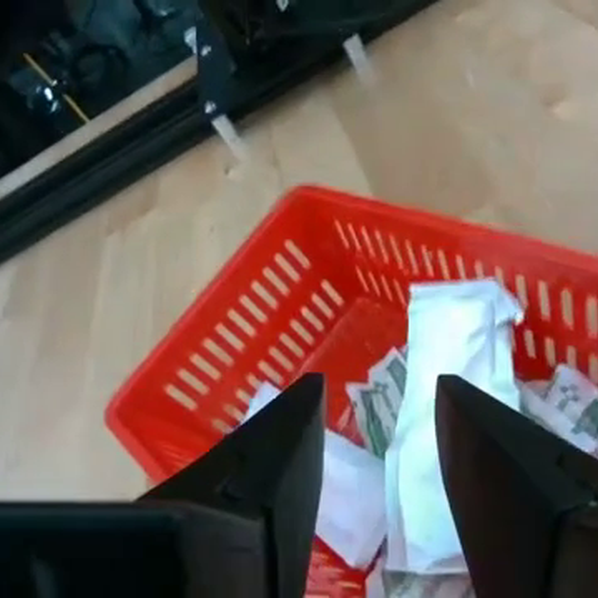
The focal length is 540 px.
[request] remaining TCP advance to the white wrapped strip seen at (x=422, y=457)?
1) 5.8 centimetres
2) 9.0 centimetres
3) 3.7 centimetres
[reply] 3
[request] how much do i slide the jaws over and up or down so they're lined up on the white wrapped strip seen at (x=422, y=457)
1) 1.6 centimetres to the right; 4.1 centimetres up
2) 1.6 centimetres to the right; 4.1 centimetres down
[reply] 2
